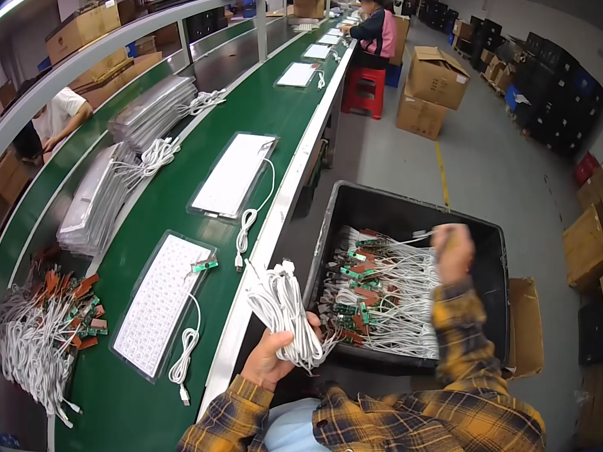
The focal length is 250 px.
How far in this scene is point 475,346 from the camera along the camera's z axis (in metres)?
0.301

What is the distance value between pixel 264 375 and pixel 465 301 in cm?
33.6

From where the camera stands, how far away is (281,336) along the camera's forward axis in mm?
290

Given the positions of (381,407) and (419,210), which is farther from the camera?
(419,210)

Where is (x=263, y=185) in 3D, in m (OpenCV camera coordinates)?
(-0.097, -0.102, 0.625)

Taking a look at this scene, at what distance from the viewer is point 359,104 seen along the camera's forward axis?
83.63 inches

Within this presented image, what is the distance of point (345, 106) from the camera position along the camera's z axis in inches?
84.38

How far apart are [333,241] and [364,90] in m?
1.870

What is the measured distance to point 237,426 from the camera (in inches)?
10.33

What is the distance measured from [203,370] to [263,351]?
0.194 metres

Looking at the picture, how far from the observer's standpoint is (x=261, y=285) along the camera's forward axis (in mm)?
320

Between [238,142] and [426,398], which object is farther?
[238,142]

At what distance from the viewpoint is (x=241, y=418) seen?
0.876ft

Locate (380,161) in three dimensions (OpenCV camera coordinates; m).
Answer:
(0.621, -0.515, 1.858)

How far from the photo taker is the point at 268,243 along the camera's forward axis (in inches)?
21.03

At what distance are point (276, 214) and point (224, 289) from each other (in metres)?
0.208

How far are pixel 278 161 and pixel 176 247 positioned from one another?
1.162 ft

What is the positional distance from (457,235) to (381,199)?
46.9 centimetres

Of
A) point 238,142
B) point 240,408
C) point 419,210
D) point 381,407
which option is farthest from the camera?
point 419,210

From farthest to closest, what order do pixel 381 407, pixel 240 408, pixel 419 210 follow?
pixel 419 210
pixel 240 408
pixel 381 407

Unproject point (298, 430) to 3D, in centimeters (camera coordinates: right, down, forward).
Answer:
(-0.8, 29.4, 27.0)

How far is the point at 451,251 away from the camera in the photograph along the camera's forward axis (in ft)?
1.151
